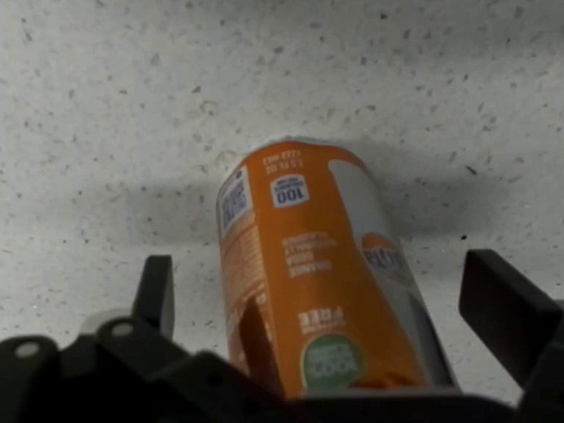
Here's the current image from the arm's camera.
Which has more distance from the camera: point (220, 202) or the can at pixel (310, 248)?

Point (220, 202)

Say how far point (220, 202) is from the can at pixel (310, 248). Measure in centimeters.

Approx. 5.0 centimeters

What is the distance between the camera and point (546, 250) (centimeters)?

Approx. 23.4 centimeters

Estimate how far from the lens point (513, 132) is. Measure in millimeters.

Approx. 191 millimeters

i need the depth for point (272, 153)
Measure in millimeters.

Approx. 174 millimeters

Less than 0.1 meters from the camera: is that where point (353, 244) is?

No

